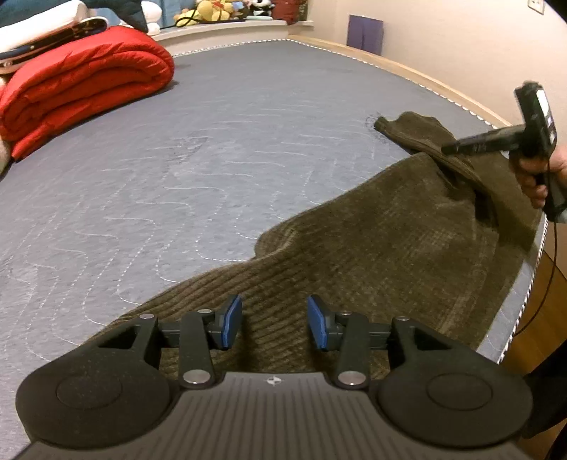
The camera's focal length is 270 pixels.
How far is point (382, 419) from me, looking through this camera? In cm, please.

Point (382, 419) sits about 4.5 cm away.

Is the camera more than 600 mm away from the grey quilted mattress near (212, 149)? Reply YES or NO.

NO

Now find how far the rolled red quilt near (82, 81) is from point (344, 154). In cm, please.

approx 70.1 cm

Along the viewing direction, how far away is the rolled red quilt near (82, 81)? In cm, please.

Close to 46.6 cm.

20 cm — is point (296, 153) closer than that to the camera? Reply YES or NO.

NO

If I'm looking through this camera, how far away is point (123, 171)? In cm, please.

Around 39.3 cm.

